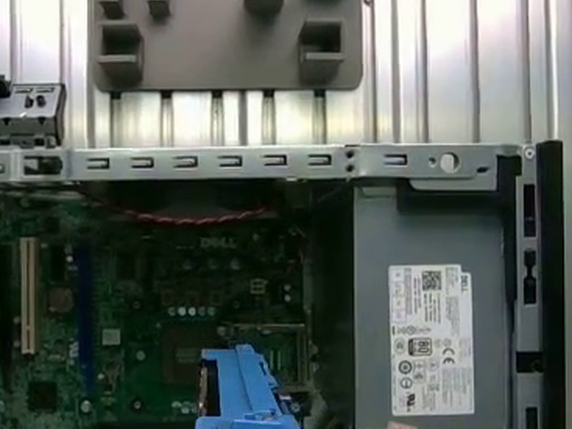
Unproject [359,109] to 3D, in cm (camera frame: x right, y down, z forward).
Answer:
(5.6, -8.1, 49.6)

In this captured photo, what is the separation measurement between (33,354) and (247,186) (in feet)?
0.76

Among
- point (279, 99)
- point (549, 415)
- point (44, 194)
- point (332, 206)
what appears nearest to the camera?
point (549, 415)

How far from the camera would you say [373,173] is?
314 millimetres

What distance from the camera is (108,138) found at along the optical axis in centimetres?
47.4

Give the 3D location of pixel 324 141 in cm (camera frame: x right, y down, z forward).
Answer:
(2.9, -5.7, 49.2)

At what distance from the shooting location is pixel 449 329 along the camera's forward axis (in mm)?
328

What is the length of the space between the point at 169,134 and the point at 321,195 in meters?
0.14

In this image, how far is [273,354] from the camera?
0.46 meters

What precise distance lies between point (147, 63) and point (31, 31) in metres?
0.10

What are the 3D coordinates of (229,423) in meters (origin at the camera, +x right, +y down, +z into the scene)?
(-0.013, 0.049, 0.143)

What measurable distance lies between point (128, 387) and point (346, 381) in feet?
0.61

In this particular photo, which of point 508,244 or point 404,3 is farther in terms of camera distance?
point 404,3

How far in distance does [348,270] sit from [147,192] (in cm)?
11.5

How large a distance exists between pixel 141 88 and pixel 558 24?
1.086 feet

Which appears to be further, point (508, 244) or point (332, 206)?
point (332, 206)

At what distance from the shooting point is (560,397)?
1.047 ft

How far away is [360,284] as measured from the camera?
32.5cm

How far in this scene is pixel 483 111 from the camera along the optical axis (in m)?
0.51

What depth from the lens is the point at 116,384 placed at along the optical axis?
44.3 cm

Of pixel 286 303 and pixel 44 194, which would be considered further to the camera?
pixel 286 303

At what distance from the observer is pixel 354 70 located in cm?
49.3

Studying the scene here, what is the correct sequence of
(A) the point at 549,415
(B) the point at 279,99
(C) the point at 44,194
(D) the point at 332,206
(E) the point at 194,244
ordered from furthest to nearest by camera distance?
(B) the point at 279,99 > (E) the point at 194,244 > (C) the point at 44,194 > (D) the point at 332,206 > (A) the point at 549,415
